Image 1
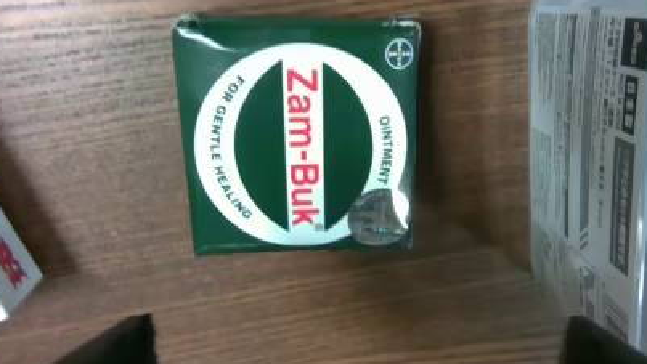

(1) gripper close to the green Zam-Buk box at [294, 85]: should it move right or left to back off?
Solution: right
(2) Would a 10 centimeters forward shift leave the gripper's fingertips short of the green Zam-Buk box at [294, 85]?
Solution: no
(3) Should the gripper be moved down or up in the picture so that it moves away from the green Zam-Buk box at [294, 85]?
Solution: down
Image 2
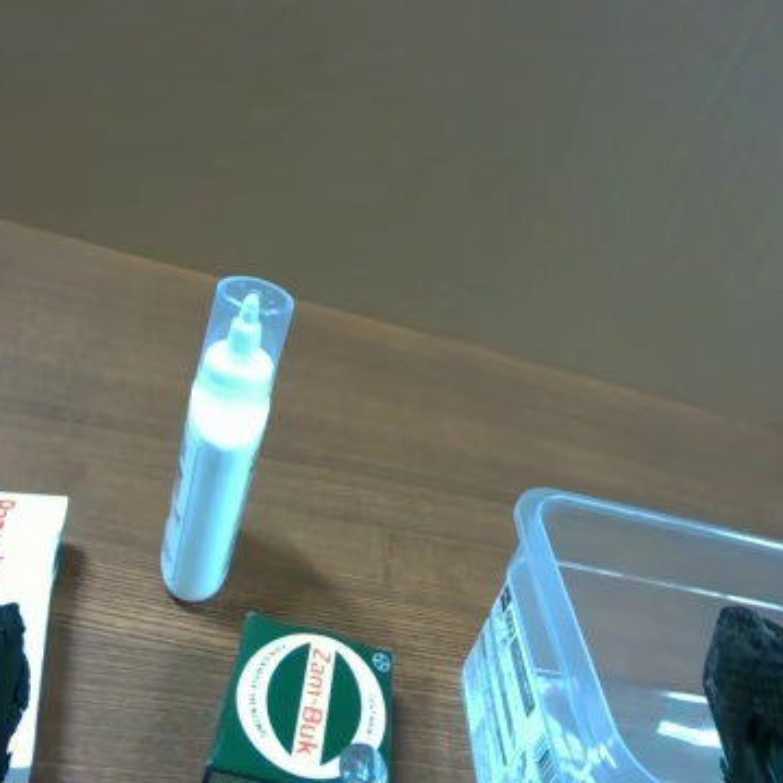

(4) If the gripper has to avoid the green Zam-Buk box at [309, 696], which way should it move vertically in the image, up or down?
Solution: up
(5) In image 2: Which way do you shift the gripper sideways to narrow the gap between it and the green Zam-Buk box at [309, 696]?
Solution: left
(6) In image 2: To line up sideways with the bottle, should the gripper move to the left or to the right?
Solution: left
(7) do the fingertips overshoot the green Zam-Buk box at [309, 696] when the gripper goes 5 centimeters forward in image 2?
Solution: no
